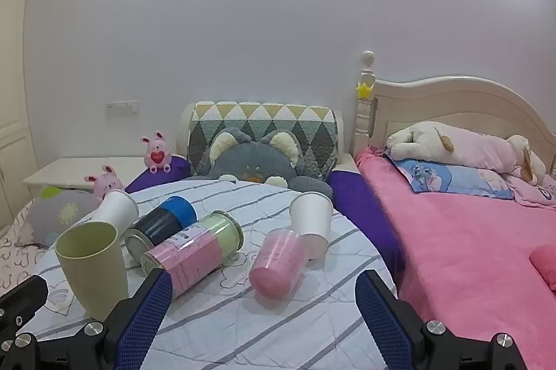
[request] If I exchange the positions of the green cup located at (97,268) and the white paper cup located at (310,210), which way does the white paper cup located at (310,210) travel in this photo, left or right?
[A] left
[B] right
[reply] A
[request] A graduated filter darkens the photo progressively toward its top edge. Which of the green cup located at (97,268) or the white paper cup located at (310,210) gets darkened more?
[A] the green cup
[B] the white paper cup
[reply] B
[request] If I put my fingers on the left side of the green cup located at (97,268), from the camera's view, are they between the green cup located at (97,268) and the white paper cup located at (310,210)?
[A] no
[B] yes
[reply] A
